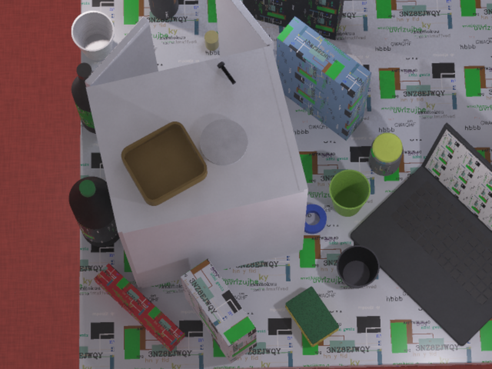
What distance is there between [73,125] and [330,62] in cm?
125.3

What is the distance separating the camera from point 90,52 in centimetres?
348.8

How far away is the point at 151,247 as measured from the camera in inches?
122.92

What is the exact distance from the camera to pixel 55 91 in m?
4.347

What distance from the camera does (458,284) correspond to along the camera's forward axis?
3415 mm

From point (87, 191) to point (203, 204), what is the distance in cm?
29.2

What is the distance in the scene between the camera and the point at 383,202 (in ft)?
11.366

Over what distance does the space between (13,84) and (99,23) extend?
87.4cm

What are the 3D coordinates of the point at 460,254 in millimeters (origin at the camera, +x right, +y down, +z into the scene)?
(444, 144, 3431)

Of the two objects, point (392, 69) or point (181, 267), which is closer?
point (181, 267)

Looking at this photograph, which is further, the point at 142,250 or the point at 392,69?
the point at 392,69

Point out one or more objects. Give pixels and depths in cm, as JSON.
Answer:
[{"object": "coaster", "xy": [224, 142], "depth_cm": 301.0}, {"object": "tray", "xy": [164, 163], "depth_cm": 300.2}]

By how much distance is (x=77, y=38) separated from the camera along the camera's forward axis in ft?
11.541

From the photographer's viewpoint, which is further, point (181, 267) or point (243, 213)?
point (181, 267)

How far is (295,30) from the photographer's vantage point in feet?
10.665

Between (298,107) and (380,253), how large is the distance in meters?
0.363

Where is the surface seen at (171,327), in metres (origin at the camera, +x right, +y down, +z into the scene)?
(-0.151, 0.290, 3.373)

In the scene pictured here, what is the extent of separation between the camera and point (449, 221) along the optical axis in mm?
3451
